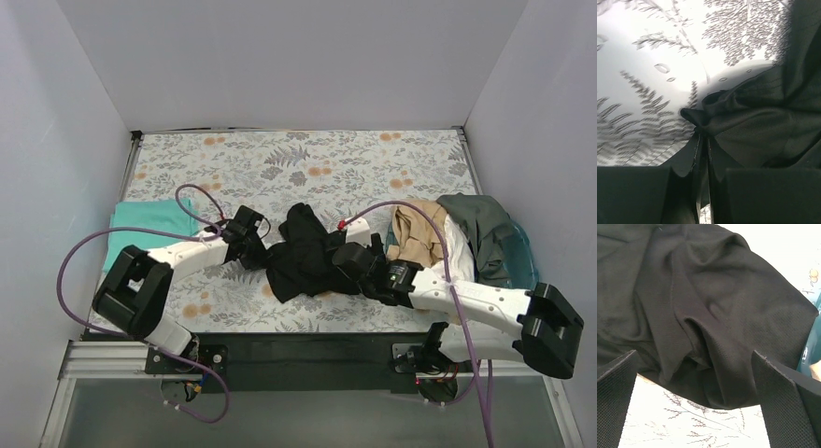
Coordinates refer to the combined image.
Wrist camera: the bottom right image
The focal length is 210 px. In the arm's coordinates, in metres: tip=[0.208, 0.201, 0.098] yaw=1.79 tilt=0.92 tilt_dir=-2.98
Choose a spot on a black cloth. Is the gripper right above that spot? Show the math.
Black cloth: pixel (685, 305)
Where the gripper would land: (691, 351)
Offset right in the image ≈ -0.005 m
Offset up in the image ≈ 0.043 m
Image right, in the arm's axes = (cos(yaw), sin(yaw)) = (cos(1.79), sin(1.79)) = (-0.217, 0.976)
Image up, in the arm's axes = (-sin(yaw), cos(yaw)) = (-0.976, -0.217)
Move = offset right × image right + offset up × image up = -0.005 × (-0.217, 0.976) + 0.043 × (-0.976, -0.217) = (-0.041, -0.014) m
Target = tip + move = (0.208, 0.201) + (-0.041, -0.014) = (0.167, 0.187) m
Distance to move = √((-0.041)² + (-0.014)²) = 0.043 m
Lined up (within 0.02 m)? 0.043 ≥ 0.02, so no
